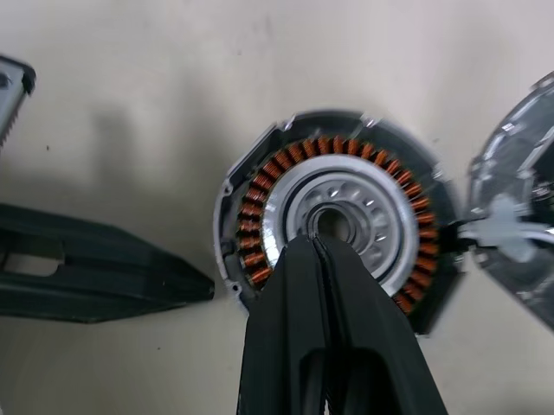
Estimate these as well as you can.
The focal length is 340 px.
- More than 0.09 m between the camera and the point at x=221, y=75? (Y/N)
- Y.
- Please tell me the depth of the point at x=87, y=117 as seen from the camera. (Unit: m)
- About 0.151 m.
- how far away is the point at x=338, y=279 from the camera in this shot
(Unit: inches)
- About 2.7 in.
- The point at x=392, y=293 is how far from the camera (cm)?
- About 11.3 cm.
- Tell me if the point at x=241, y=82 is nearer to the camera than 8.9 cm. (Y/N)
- N.
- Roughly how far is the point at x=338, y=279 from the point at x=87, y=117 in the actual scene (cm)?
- About 13.8 cm.
